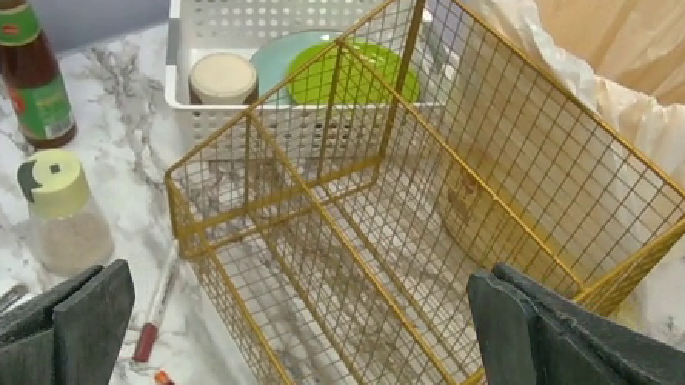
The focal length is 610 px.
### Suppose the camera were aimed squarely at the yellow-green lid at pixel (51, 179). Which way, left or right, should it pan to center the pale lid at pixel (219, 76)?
Right.

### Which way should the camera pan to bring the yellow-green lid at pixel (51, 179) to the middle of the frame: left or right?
Left.

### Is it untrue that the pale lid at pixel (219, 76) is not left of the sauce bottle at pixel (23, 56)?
No.

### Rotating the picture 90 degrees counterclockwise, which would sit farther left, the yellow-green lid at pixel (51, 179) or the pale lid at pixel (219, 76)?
The pale lid.

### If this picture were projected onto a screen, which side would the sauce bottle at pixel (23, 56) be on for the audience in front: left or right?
Left.

